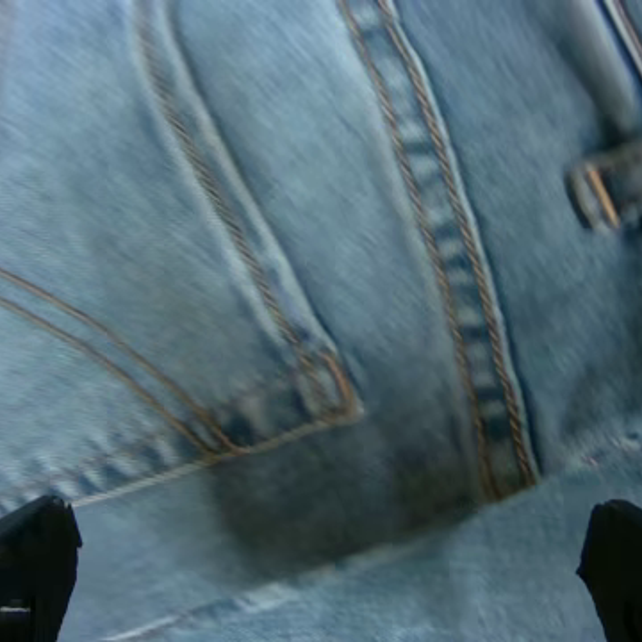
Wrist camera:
Would lifting the back pocket at x=63, y=341 straight up in the picture leave it on the left side of the image?
=> Yes.
Imagine a barrier running down the right edge of the frame. Which would be nearer to it sideways, the denim at x=341, y=282 or the back pocket at x=63, y=341?
=> The denim.
